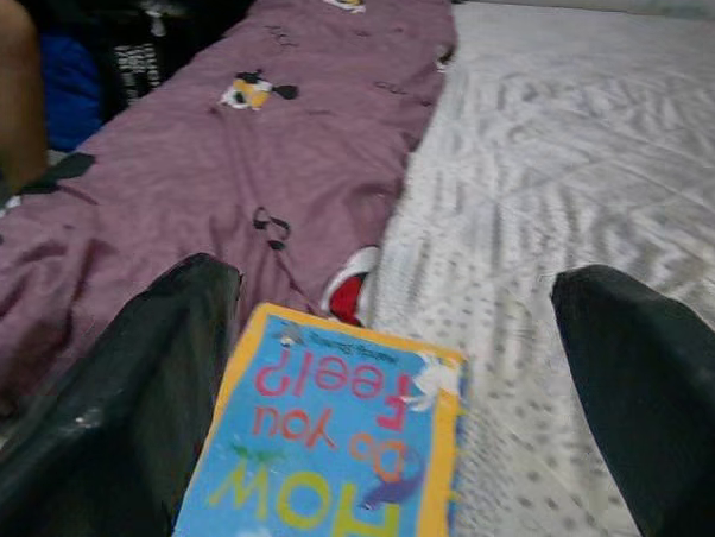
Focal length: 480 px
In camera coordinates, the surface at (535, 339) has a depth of 390 millimeters.
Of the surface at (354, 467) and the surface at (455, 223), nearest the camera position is the surface at (354, 467).
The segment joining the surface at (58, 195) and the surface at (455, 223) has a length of 408 millimeters.
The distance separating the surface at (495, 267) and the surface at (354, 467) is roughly 239 millimeters.
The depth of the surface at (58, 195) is 492 millimeters.
